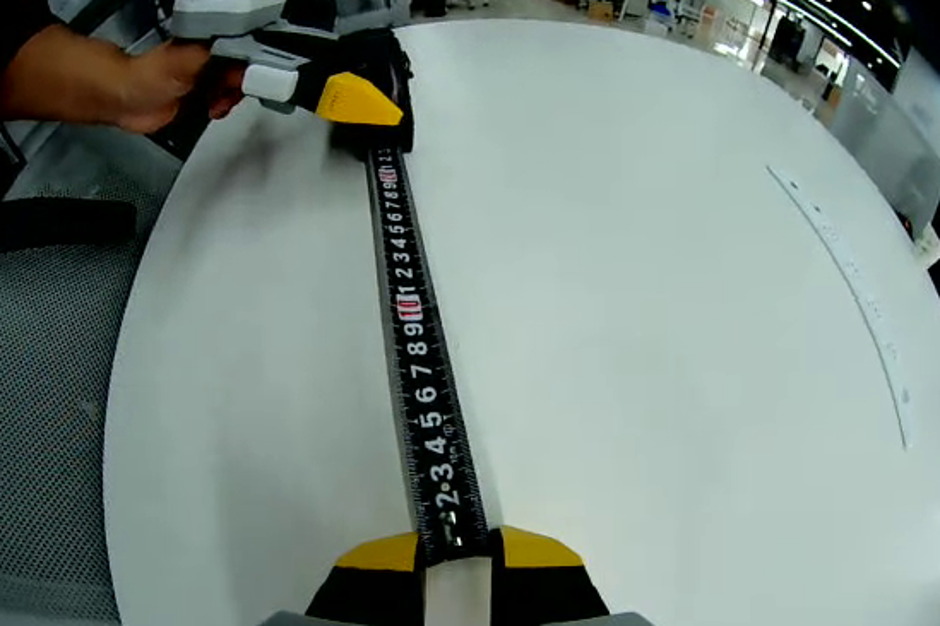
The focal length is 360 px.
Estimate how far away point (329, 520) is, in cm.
13.4
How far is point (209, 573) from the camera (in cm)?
12.1
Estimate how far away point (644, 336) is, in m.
0.162
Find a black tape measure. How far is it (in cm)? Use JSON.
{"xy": [442, 481], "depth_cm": 11.3}
